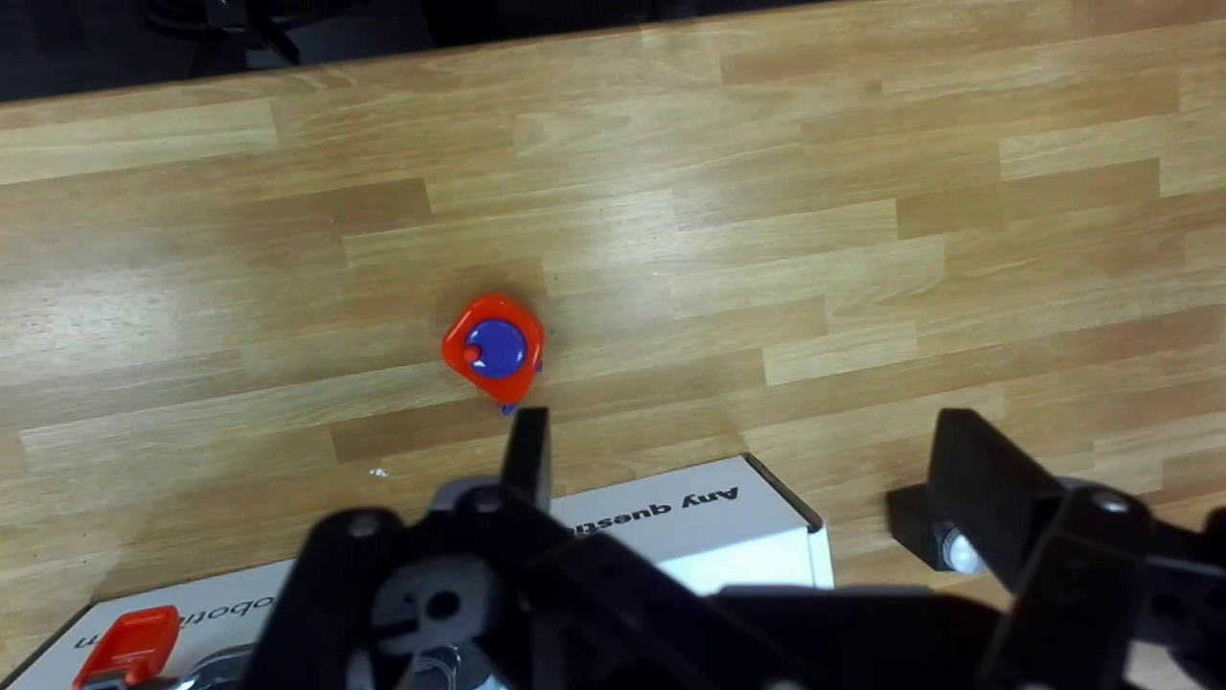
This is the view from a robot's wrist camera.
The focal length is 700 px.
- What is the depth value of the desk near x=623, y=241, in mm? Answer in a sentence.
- Relative to the camera, the desk near x=623, y=241 sits at a depth of 429 mm.
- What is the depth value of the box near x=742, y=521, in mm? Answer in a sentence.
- Relative to the camera, the box near x=742, y=521 sits at a depth of 373 mm.
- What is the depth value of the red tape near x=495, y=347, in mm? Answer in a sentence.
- Relative to the camera, the red tape near x=495, y=347 sits at a depth of 397 mm.
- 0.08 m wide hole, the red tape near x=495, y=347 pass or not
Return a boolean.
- True
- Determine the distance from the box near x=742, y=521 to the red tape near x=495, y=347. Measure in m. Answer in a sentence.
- The distance of the box near x=742, y=521 from the red tape near x=495, y=347 is about 0.166 m.
